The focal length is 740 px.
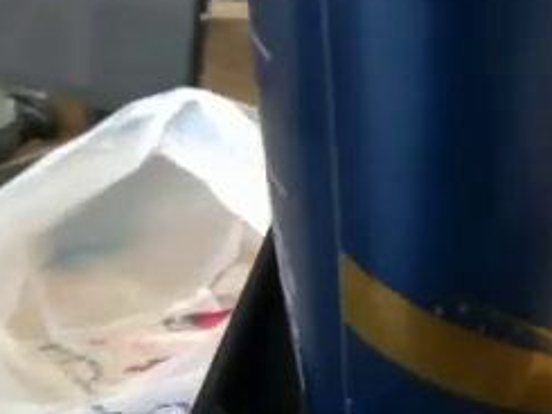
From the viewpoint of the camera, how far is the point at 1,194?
570mm

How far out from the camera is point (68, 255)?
0.662m

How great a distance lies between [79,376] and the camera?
49.6 cm

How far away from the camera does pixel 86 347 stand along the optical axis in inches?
21.05

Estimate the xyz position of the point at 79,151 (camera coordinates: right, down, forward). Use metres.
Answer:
(-0.146, -0.041, 0.584)

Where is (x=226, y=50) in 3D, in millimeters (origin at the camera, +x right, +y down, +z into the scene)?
(-56, -187, 911)

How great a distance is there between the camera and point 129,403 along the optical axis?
0.422 meters

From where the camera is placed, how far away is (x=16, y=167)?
0.940 m

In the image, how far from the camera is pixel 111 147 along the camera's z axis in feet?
1.959

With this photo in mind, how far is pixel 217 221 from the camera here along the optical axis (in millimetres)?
664

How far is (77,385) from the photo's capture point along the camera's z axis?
48.7cm

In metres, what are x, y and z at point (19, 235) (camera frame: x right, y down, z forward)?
(-0.194, 0.022, 0.593)
